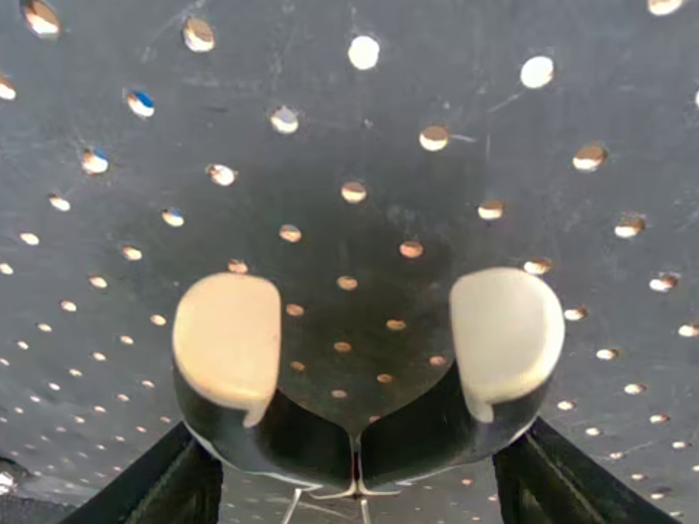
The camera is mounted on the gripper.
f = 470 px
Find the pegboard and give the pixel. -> (329, 133)
